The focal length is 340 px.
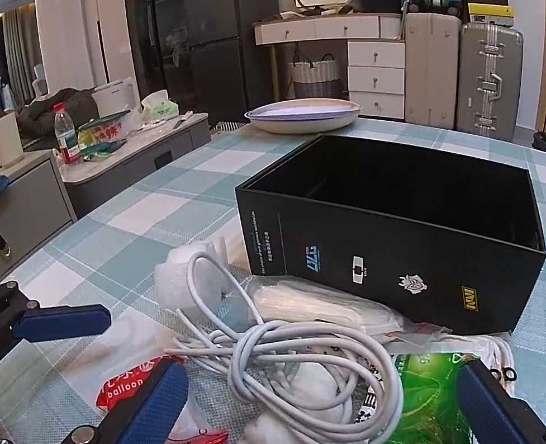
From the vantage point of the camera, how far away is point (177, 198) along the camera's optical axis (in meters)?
0.392

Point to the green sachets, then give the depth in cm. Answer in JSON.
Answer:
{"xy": [428, 420], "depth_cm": 10.2}

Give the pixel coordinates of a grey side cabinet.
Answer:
(26,197)

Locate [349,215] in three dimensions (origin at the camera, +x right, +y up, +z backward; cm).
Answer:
(3.9, 0.4, -17.2)

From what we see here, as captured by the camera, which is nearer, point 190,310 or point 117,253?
point 190,310

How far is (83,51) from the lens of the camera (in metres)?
2.950

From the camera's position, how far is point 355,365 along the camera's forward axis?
3.83 inches

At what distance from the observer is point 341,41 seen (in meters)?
2.124

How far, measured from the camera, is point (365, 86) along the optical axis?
1.905 meters

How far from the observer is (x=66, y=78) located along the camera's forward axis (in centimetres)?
291.4

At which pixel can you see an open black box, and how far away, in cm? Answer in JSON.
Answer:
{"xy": [395, 241], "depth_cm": 16.3}

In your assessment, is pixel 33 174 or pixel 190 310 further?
pixel 33 174

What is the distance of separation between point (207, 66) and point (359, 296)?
2562 millimetres

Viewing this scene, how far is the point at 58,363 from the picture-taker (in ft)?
0.642

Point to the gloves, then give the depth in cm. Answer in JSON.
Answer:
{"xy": [283, 437], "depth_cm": 10.4}

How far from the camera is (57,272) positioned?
0.297 meters

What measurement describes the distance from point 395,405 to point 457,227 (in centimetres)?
21.1

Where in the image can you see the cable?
(305,370)

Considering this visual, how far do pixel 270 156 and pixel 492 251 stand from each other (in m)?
0.366

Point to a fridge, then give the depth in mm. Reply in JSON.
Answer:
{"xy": [227, 23], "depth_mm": 2108}

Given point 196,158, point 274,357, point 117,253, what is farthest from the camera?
point 196,158

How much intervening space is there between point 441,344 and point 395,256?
0.166 ft

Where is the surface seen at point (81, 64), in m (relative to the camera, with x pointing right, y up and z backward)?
(-2.082, 1.734, -2.991)
